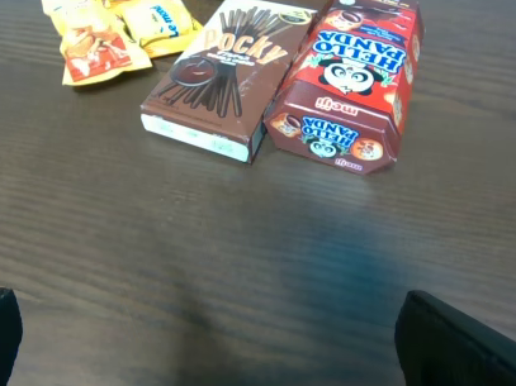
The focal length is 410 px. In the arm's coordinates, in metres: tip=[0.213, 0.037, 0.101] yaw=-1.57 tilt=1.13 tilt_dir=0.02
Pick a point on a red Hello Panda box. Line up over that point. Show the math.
Red Hello Panda box: at (348, 82)
Going straight down, the gripper lands: below the image
Gap right in the image: about 0.084 m
Gap up in the image: about 0.163 m
Image right, in the arm's axes = (cos(yaw), sin(yaw)) = (cos(-1.57), sin(-1.57)) = (0.001, -1.000)
Image up, in the arm's axes = (-sin(yaw), cos(yaw)) = (1.000, 0.001)
Move = gap right * image right + gap up * image up = 0.084 * (0.001, -1.000) + 0.163 * (1.000, 0.001) = (0.163, -0.084) m
Goal = tip + move = (0.213, 0.037) + (0.163, -0.084) = (0.376, -0.047) m
Length of the move = sqrt(0.163^2 + (-0.084)^2) = 0.183 m
Lined up before moving (within 0.02 m)? 0.183 >= 0.02, so no
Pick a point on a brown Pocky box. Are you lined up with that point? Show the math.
Brown Pocky box: at (214, 77)
Going straight down, the gripper lands: below the image
Gap right in the image: about 0.003 m
Gap up in the image: about 0.188 m
Image right, in the arm's axes = (cos(yaw), sin(yaw)) = (cos(-1.57), sin(-1.57)) = (0.001, -1.000)
Image up, in the arm's axes = (-sin(yaw), cos(yaw)) = (1.000, 0.001)
Move = gap right * image right + gap up * image up = 0.003 * (0.001, -1.000) + 0.188 * (1.000, 0.001) = (0.188, -0.003) m
Goal = tip + move = (0.213, 0.037) + (0.188, -0.003) = (0.401, 0.034) m
Length of the move = sqrt(0.188^2 + (-0.003)^2) = 0.188 m
Lined up (within 0.02 m)? 0.188 >= 0.02, so no
